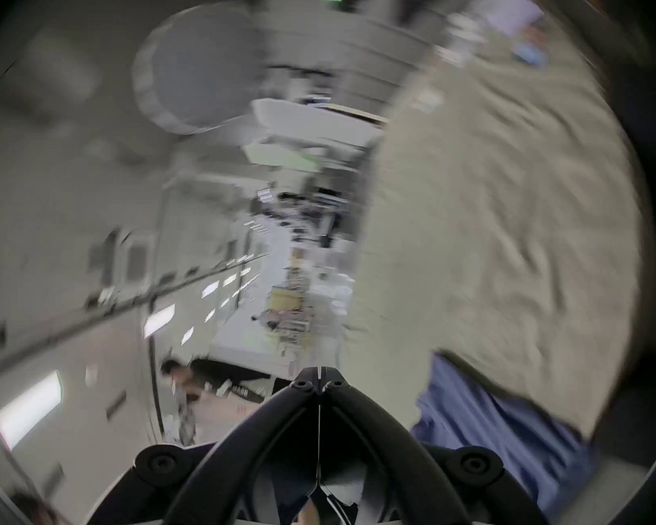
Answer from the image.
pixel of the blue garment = x=485, y=426
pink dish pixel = No pink dish visible
